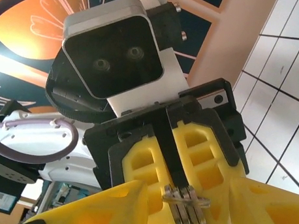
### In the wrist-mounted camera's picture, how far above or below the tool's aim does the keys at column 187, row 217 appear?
Down by 1.1 cm

